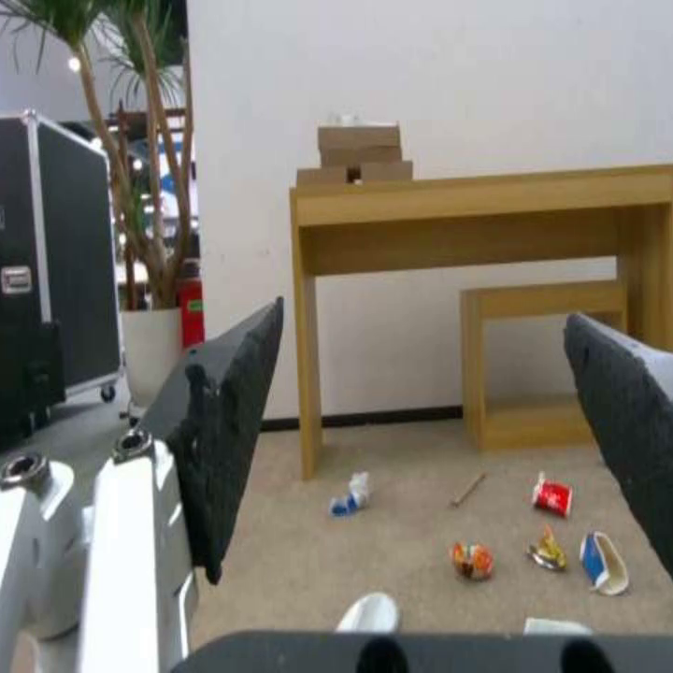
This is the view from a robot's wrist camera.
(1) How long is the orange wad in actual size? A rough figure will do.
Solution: 9cm
